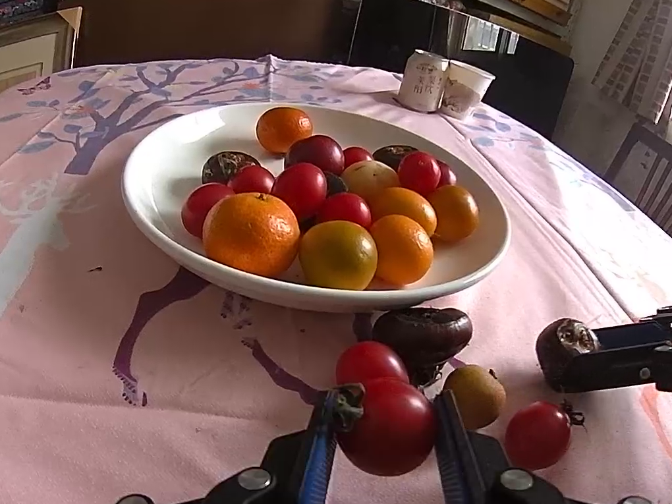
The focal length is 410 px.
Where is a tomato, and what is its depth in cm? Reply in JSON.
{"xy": [394, 433], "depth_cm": 10.5}
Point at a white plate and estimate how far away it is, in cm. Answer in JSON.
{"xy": [164, 168], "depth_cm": 23.5}
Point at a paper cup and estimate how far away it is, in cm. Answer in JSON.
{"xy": [468, 82], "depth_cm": 54.1}
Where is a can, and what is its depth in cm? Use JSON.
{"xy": [420, 91], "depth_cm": 54.3}
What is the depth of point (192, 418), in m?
0.143
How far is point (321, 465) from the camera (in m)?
0.089
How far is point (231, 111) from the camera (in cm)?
29.8
